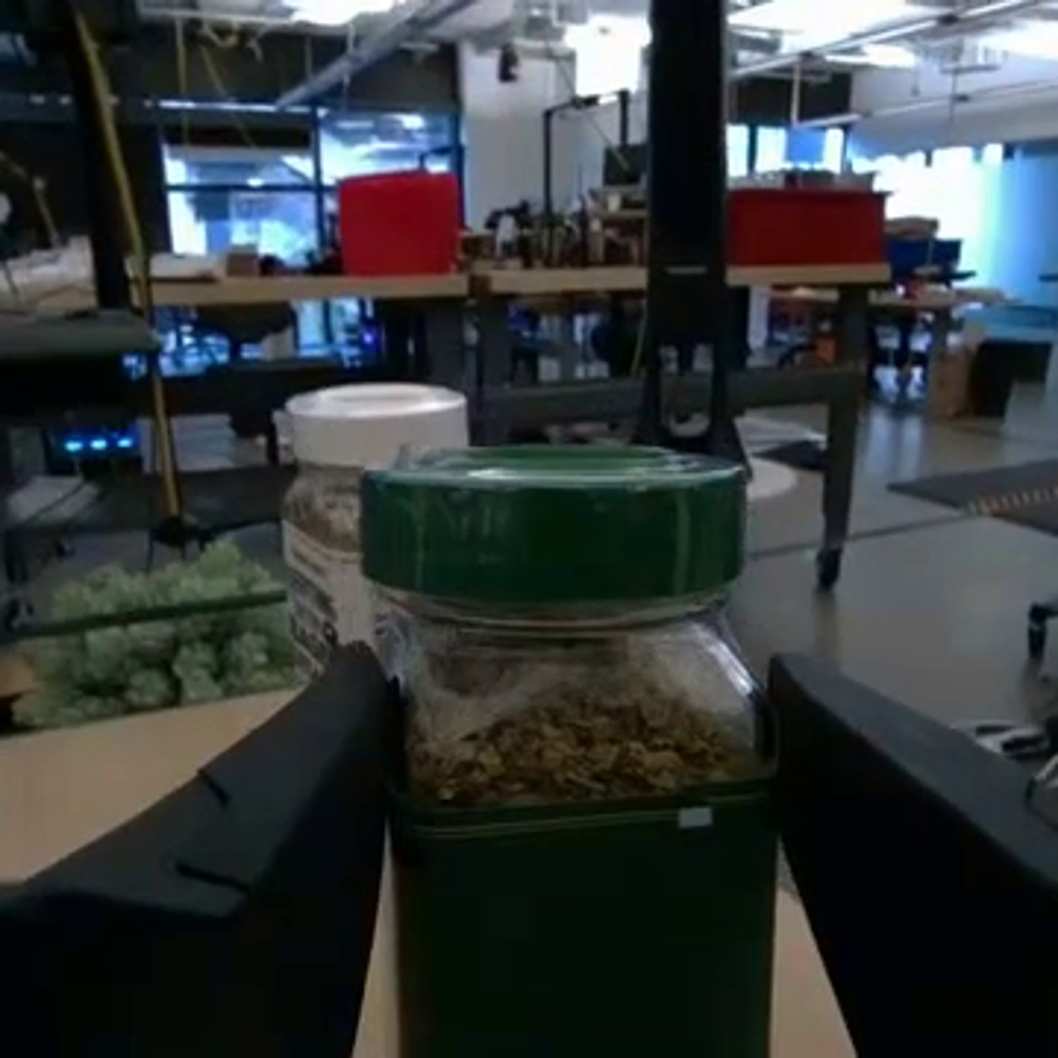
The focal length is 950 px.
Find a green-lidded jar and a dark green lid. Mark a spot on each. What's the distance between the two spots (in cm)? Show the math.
Green-lidded jar: at (583, 833), depth ≈ 9.0 cm
Dark green lid: at (536, 524), depth ≈ 8.8 cm
Difference across the image ≈ 3.0 cm
Depth difference = 9.0 - 8.8 = 0.2 cm
Total distance = √(difference across the image² + depth difference²) = √(3.0² + 0.2²) = 3.0 cm
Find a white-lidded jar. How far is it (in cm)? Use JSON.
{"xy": [360, 424], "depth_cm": 22.3}
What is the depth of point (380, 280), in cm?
176.6
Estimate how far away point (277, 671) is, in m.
0.450
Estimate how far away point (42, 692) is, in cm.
44.5
